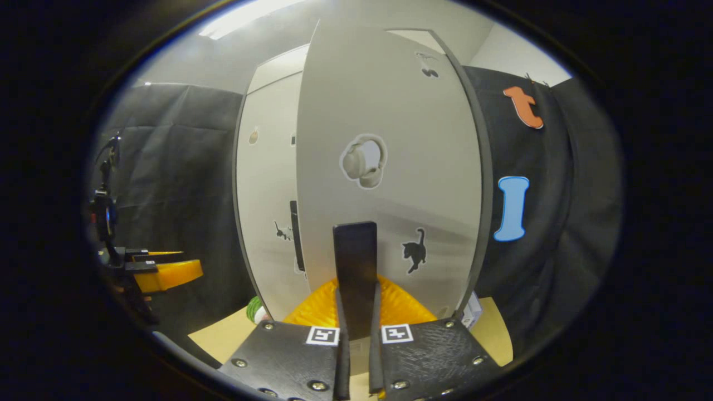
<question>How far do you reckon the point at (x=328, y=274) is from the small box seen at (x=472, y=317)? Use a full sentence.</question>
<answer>The vector from the point at (x=328, y=274) to the small box seen at (x=472, y=317) has a length of 43.2 cm.</answer>
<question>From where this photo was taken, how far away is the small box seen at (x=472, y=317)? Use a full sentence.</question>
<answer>The small box seen at (x=472, y=317) appears at a camera distance of 29.3 cm.</answer>
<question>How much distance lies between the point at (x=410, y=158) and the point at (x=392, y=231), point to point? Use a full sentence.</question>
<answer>Between the point at (x=410, y=158) and the point at (x=392, y=231), the distance is 7.7 cm.</answer>
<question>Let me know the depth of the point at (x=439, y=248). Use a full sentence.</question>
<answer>The camera sees the point at (x=439, y=248) at a depth of 16.7 cm.</answer>
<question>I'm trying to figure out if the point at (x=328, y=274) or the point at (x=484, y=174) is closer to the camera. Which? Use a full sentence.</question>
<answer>Comparing how far the point at (x=328, y=274) and the point at (x=484, y=174) are from the camera, the nearer is the point at (x=328, y=274).</answer>
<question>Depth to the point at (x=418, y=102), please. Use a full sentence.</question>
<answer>The point at (x=418, y=102) sits 14.7 cm from the camera.</answer>
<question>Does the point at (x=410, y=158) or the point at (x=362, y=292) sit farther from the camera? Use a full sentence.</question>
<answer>From the camera's viewpoint, the farther of the point at (x=410, y=158) and the point at (x=362, y=292) is the point at (x=410, y=158).</answer>
